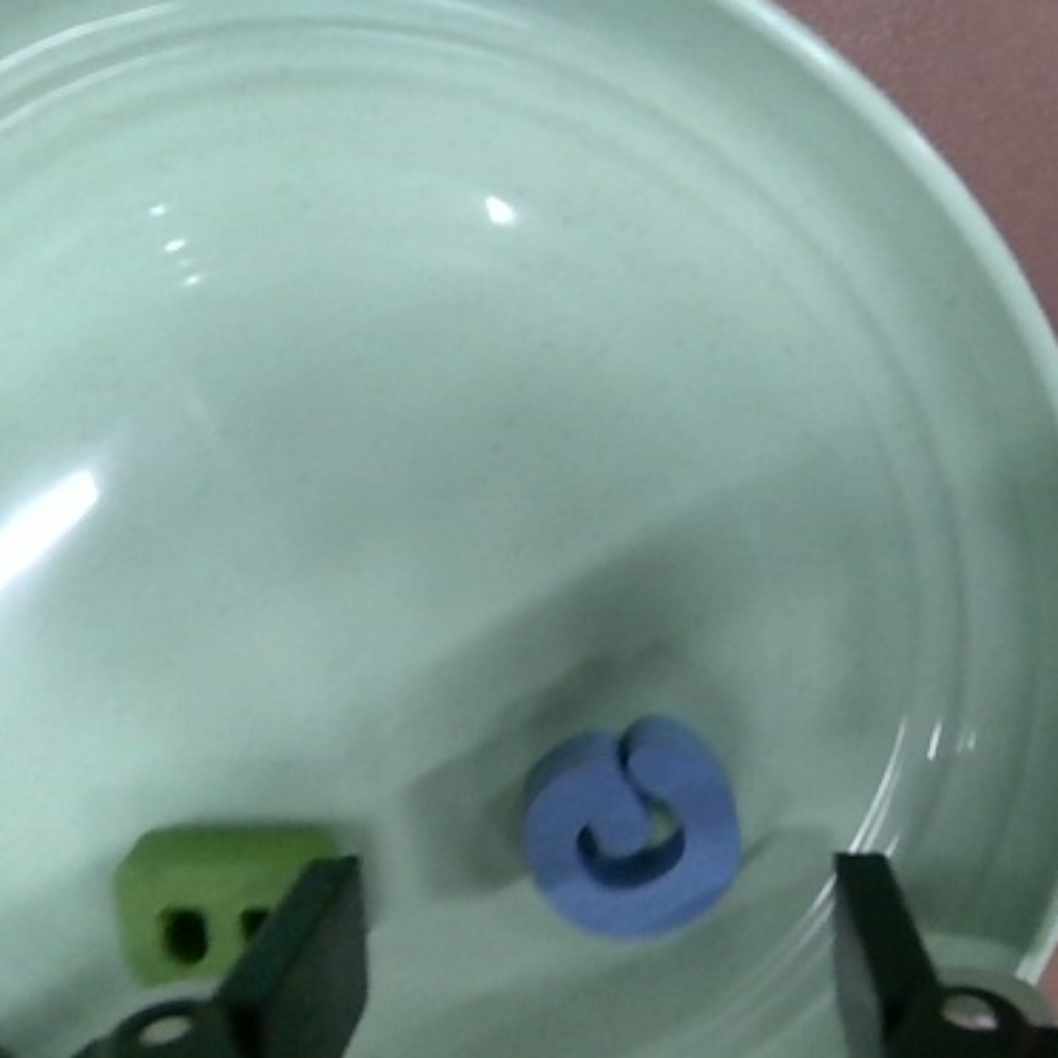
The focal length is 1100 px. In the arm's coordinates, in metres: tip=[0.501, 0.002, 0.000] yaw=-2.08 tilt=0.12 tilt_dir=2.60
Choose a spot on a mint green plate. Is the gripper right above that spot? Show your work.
Mint green plate: pixel (362, 337)
Where the gripper would land: (596, 897)
Gap right in the image ~ -0.029 m
Gap up in the image ~ 0.083 m
Image right, in the arm's axes = (cos(yaw), sin(yaw)) = (cos(-2.08), sin(-2.08)) = (-0.487, -0.873)
Image up, in the arm's axes = (-sin(yaw), cos(yaw)) = (0.873, -0.487)
Move = gap right * image right + gap up * image up = -0.029 * (-0.487, -0.873) + 0.083 * (0.873, -0.487) = (0.087, -0.015) m
New position = tip + move = (0.501, 0.002) + (0.087, -0.015) = (0.588, -0.013) m
Length of the move = sqrt(0.087**2 + (-0.015)**2) = 0.088 m
Lined up (within 0.02 m)? 0.088 >= 0.02, so no
